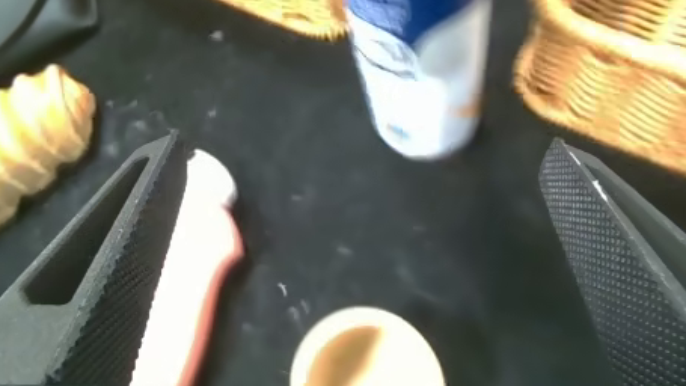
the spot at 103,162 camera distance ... 28.7 cm
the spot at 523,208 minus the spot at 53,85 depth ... -4.3 cm
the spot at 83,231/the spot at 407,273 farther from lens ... the spot at 407,273
